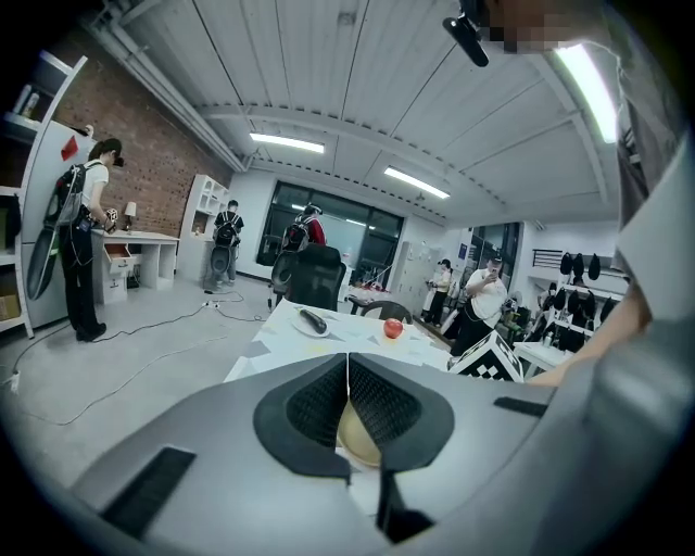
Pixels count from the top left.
Can you estimate how far point 293,166 is from point 279,220, in m?
1.39 m
Give me the depth of point 305,151. I need it in m.
2.74 m
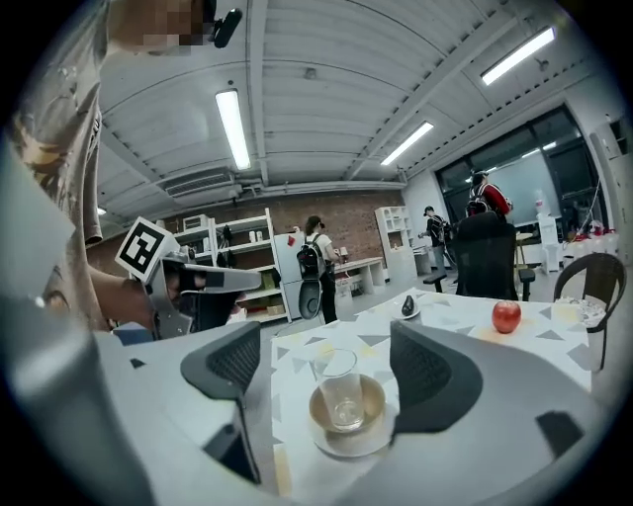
Can you estimate how far point 296,339 is from point 396,241, in m?
3.86 m
Give me the depth of point 296,339. I need it in m.
0.49 m
